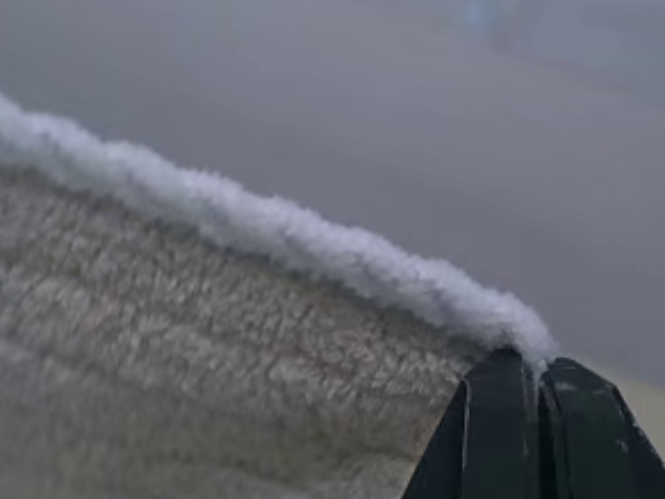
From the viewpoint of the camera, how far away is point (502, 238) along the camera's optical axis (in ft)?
3.19

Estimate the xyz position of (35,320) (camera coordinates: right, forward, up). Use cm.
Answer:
(-4.8, 15.3, -1.2)

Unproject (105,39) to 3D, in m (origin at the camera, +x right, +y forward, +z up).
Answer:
(-0.244, 1.028, 0.228)

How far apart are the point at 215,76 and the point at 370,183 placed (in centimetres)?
20.4

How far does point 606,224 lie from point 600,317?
0.364 ft

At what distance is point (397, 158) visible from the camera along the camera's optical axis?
3.196 ft

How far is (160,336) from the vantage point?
5.78 inches

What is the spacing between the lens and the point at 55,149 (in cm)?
14.4

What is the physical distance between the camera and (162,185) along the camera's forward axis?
140 millimetres

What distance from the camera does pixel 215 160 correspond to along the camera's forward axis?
3.389 feet

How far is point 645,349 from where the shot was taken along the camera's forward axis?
979 mm

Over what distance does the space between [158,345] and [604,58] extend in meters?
0.82

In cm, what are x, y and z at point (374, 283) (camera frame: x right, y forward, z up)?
(0.7, 13.4, -0.5)

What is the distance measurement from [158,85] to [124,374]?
910mm

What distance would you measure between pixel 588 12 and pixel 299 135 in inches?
13.04

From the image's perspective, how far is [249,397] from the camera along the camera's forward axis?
146 mm

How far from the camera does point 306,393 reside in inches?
5.62
